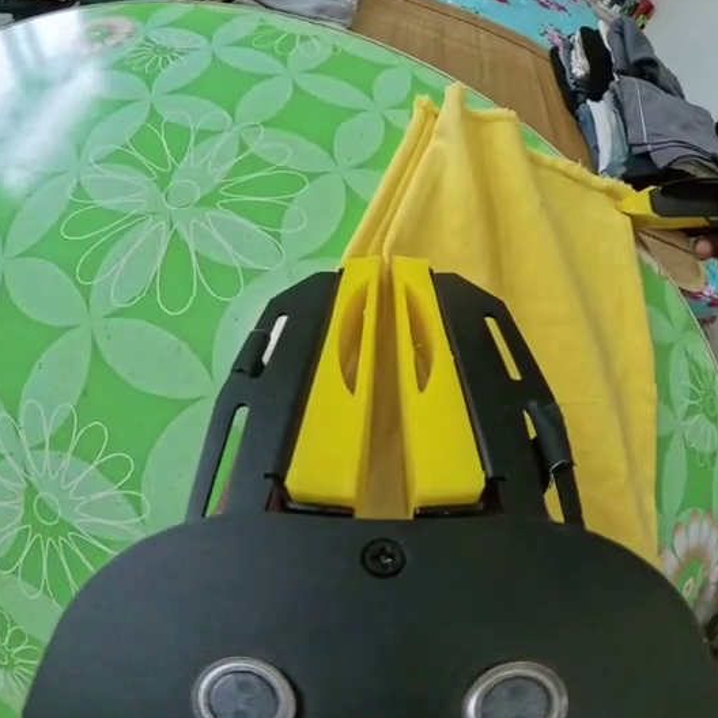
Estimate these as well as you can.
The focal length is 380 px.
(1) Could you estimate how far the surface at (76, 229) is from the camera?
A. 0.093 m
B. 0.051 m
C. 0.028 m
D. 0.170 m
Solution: D
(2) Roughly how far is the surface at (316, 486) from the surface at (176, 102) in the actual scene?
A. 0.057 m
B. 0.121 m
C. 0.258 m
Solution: C
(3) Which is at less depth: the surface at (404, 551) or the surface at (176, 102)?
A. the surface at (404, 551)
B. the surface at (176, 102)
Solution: A
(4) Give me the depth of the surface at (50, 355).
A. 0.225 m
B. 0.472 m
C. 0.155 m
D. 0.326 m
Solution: C
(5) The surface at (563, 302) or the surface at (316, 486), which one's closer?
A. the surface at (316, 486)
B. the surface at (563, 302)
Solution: A
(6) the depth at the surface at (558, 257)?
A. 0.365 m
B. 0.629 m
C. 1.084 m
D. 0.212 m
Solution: D
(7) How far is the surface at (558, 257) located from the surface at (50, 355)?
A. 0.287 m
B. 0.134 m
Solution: A
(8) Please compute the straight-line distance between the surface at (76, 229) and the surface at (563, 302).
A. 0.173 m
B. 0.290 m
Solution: B
